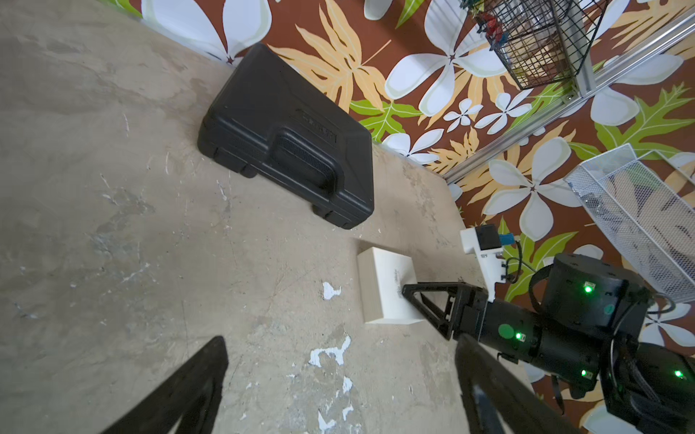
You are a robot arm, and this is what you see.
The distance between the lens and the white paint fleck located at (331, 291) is thirty-one centimetres.
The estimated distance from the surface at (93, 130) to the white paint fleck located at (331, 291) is twenty-nine centimetres.
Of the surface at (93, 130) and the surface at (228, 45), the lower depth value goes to the surface at (93, 130).
